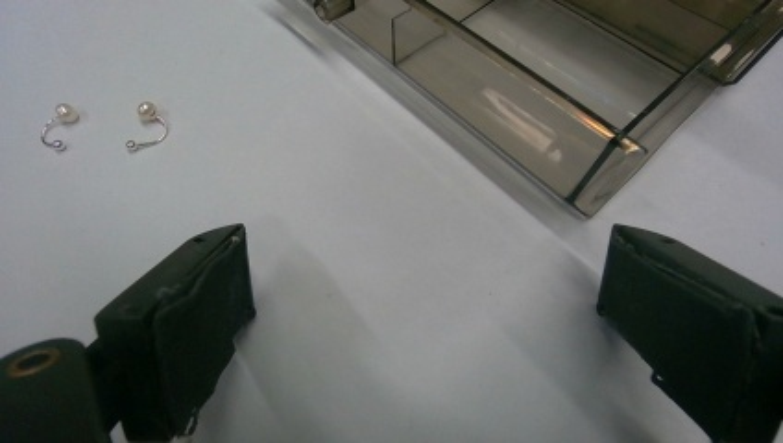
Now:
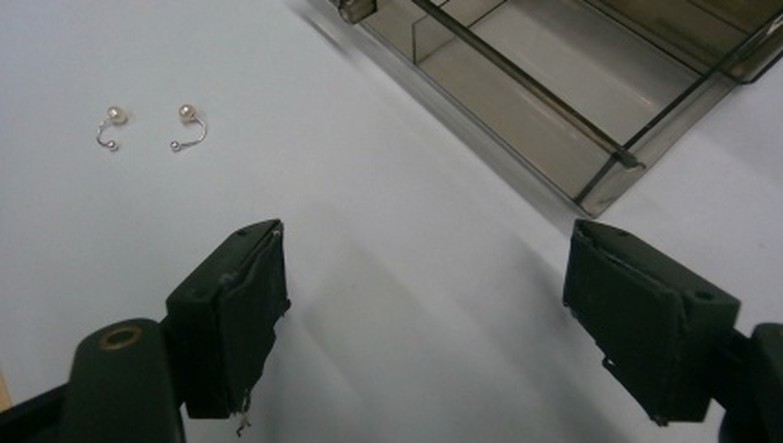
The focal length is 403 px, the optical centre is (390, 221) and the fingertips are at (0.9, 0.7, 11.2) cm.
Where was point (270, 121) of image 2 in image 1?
[238, 121]
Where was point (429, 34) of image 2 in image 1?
[408, 36]
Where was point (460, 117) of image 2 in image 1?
[443, 117]
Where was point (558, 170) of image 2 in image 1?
[548, 167]
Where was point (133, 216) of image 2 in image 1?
[77, 222]
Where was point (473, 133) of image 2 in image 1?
[457, 133]
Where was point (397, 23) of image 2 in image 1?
[375, 24]
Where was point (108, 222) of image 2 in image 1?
[46, 229]
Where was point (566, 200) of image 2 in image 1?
[557, 199]
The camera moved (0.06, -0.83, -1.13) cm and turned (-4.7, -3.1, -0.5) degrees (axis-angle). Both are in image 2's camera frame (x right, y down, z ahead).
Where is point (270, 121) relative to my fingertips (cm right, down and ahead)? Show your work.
Same point in image 1: (238, 121)
Lens distortion: small
Corrected for the turn = (238, 121) rotated by (4.7, 3.1, 0.5) degrees = (260, 86)
Shift in y = 86 - 121 = -35 px
Pixels from centre = 86 - 221 = -135 px
Depth = (focal length × move down - pixels from centre × move ahead) / shift = (403 × (-0.83) - (-135) × (-1.13)) / (-35) = (-334.49 - 152.55) / (-35) = -487.04 / (-35) = 13.9 cm
Right of the camera = (x - centre x) × depth / focal length = (270 - 390) × 13.9 / 403 = -4.1 cm
Down from the camera = (y - centre y) × depth / focal length = (121 - 221) × 13.9 / 403 = -3.4 cm
From the fingertips = (right, down, depth) - fingertips = (-4.1, -3.4, 13.9) - (0.9, 0.7, 11.2) = (-5.0, -4.1, 2.7) cm
Is that point where the fingertips would close? no
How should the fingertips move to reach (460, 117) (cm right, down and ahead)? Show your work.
Same point in image 1: (443, 117)
Lens distortion: small
Corrected for the turn = (443, 117) rotated by (4.7, 3.1, 0.5) degrees = (468, 80)
Shift in y = 80 - 117 = -37 px
Pixels from centre = 80 - 221 = -141 px
Depth = (focal length × move down - pixels from centre × move ahead) / shift = (403 × (-0.83) - (-141) × (-1.13)) / (-37) = (-334.49 - 159.33) / (-37) = -493.82 / (-37) = 13.3 cm
Right of the camera = (x - centre x) × depth / focal length = (460 - 390) × 13.3 / 403 = 2.3 cm
Down from the camera = (y - centre y) × depth / focal length = (117 - 221) × 13.3 / 403 = -3.4 cm
From the fingertips = (right, down, depth) - fingertips = (2.3, -3.4, 13.3) - (0.9, 0.7, 11.2) = (1.4, -4.1, 2.1) cm
Is that point where the fingertips would close? no
